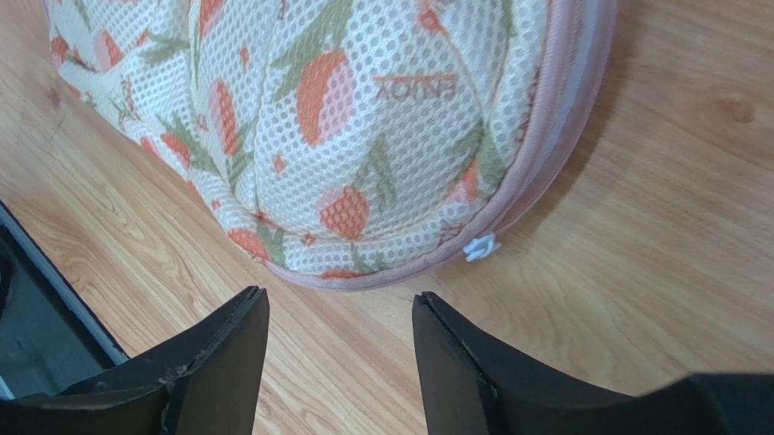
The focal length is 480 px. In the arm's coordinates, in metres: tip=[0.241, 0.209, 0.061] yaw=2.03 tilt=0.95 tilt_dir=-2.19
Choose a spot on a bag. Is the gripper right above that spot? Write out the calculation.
Bag: at (339, 104)
Where the gripper would land: (372, 293)
Offset right in the picture ≈ 0.002 m
Offset up in the picture ≈ 0.060 m
Picture right, in the arm's axes = (cos(yaw), sin(yaw)) = (cos(2.03), sin(2.03)) = (-0.443, 0.896)
Picture up, in the arm's axes = (-sin(yaw), cos(yaw)) = (-0.896, -0.443)
Move = offset right * picture right + offset up * picture up = 0.002 * (-0.443, 0.896) + 0.060 * (-0.896, -0.443) = (-0.055, -0.025) m
New position = tip + move = (0.241, 0.209) + (-0.055, -0.025) = (0.186, 0.184) m
Distance to move = sqrt((-0.055)^2 + (-0.025)^2) = 0.060 m
Lined up (within 0.02 m)? 0.060 >= 0.02, so no
